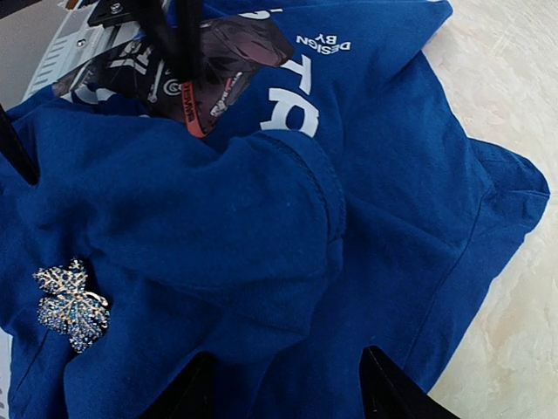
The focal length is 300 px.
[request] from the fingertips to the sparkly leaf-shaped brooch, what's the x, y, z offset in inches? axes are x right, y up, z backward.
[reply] (-3.4, 0.5, -0.1)
